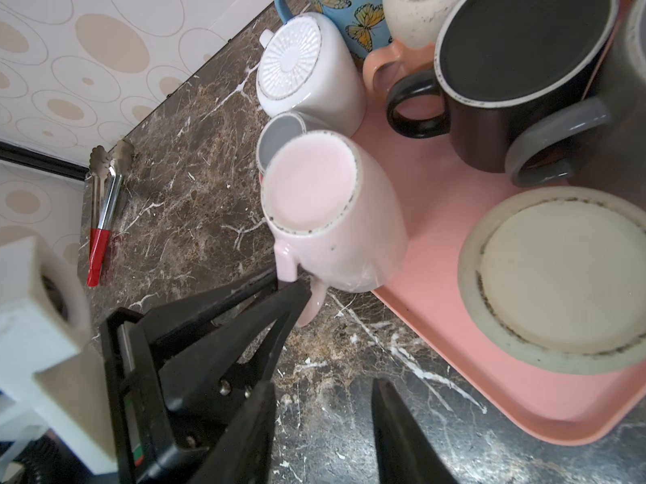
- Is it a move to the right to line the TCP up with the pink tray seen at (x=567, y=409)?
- Yes
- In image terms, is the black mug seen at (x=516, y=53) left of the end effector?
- No
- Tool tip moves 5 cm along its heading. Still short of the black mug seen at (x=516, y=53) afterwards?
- Yes
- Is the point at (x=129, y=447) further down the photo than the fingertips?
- Yes
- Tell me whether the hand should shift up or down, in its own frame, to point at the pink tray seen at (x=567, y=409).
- Down
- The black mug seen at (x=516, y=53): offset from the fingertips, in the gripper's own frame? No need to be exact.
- 4 in right, then 4 in up, then 4 in forward
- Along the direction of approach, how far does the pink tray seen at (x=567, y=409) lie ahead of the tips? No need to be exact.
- 2 in
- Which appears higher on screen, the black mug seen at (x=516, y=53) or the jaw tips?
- The black mug seen at (x=516, y=53)
